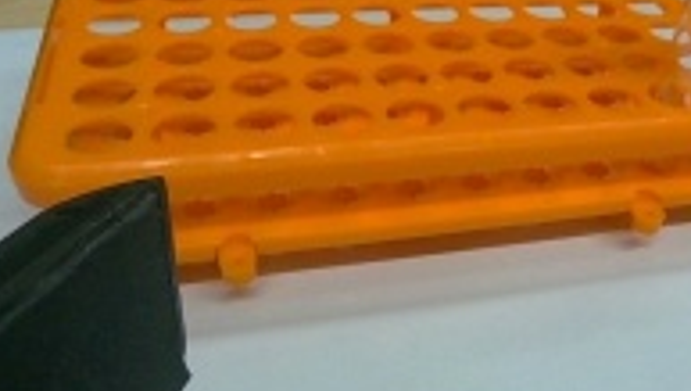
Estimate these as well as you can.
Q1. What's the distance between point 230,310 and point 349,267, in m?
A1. 0.039 metres

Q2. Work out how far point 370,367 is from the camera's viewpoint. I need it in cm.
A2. 22.6 centimetres

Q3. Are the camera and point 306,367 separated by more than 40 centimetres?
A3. nope

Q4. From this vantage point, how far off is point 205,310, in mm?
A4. 245 millimetres

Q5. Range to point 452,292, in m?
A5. 0.249 metres

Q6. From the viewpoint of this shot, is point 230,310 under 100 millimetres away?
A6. nope

